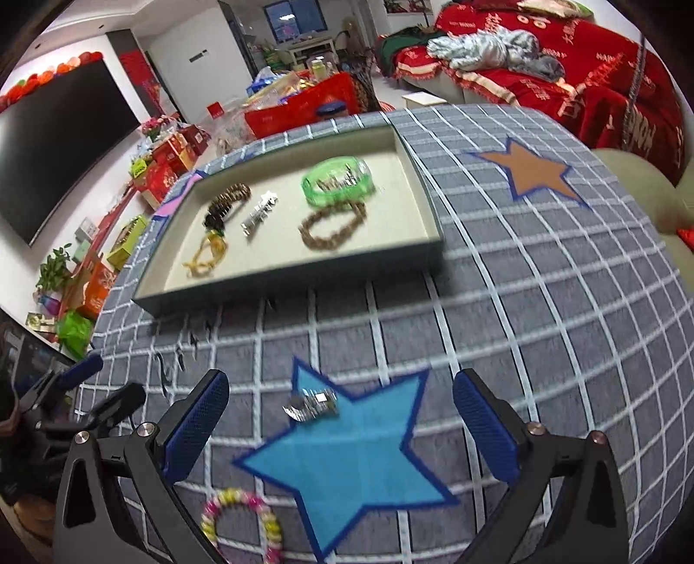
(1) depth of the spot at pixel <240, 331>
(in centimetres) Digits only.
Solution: 19.9
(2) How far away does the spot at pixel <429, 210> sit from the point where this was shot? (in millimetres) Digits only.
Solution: 187
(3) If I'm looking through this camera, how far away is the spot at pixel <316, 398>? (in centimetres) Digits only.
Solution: 15.1
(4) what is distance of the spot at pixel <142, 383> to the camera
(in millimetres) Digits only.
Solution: 196
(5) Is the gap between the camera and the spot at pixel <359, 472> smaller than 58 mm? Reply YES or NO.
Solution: NO.
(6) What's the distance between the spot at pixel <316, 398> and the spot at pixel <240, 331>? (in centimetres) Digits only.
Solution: 8.7
